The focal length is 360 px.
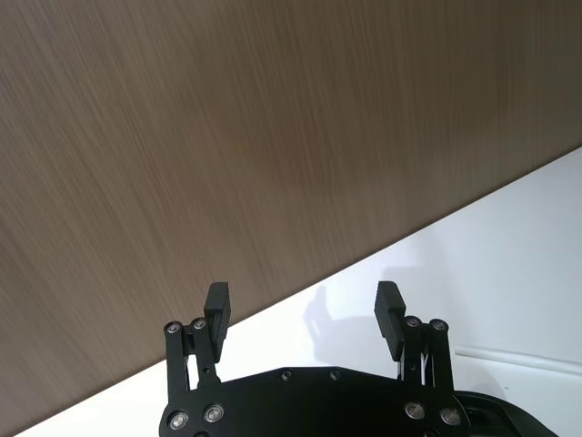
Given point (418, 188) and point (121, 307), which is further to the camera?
point (418, 188)

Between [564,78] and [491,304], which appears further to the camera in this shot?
[564,78]

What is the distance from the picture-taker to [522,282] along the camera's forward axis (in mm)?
363

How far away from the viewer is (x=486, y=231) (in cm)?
45.4

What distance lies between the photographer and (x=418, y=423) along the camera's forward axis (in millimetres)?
107

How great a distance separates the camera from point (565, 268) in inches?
14.38

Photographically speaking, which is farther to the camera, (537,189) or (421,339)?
(537,189)

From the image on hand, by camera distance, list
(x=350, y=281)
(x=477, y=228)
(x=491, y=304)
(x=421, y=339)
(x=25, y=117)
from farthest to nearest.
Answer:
(x=477, y=228), (x=350, y=281), (x=491, y=304), (x=25, y=117), (x=421, y=339)

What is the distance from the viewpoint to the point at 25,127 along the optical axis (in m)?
0.285

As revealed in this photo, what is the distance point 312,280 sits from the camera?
1.484ft

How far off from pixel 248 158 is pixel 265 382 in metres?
0.279

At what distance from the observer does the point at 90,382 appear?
1.211 ft

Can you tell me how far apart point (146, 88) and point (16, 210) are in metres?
0.151

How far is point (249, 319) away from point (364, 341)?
142mm

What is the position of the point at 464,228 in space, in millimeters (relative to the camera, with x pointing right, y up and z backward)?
(231, -10, -473)

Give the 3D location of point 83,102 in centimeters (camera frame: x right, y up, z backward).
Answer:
(-17.3, 9.9, -29.6)

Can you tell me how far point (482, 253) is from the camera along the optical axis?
42.0 cm

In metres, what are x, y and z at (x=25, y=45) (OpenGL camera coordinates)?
(-0.202, 0.134, -0.270)

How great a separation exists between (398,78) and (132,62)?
0.287 meters

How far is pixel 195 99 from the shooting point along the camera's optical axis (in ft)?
1.090

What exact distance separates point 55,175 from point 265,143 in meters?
0.192

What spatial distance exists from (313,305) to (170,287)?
0.161m

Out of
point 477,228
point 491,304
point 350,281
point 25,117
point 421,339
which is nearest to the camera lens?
point 421,339
